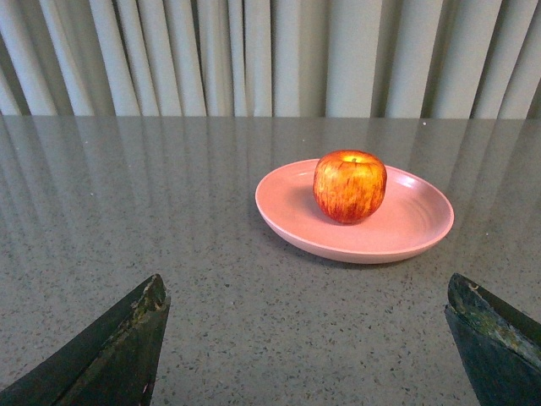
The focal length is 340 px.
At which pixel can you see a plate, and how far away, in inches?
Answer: column 405, row 233, 12.9 inches
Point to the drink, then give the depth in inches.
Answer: not found
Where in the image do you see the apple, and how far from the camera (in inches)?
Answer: column 348, row 186, 12.0 inches
